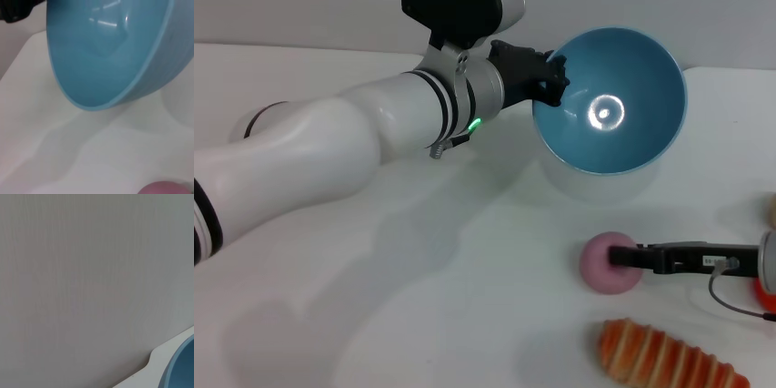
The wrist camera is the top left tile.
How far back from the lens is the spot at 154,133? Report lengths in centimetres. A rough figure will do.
33 centimetres.
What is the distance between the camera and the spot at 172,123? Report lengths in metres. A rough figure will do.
0.32 metres.
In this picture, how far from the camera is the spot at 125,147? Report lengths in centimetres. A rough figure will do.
35 centimetres.
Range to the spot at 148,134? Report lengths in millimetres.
336 millimetres.
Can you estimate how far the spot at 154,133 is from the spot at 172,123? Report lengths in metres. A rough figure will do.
0.03 metres.
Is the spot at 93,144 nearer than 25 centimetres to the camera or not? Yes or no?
No.
